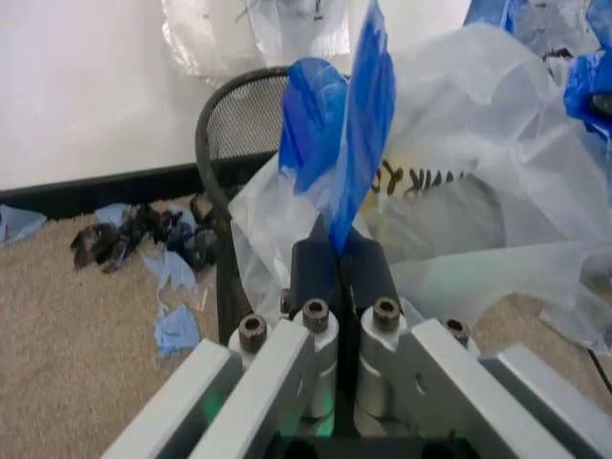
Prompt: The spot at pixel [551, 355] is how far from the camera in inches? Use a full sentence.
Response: Measured from the camera, the spot at pixel [551, 355] is 20.5 inches away.

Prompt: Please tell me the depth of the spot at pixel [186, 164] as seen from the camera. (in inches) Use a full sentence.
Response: The z-distance from the camera to the spot at pixel [186, 164] is 21.4 inches.

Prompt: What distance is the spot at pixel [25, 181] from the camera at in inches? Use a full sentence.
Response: The distance from the camera to the spot at pixel [25, 181] comes out to 17.3 inches.

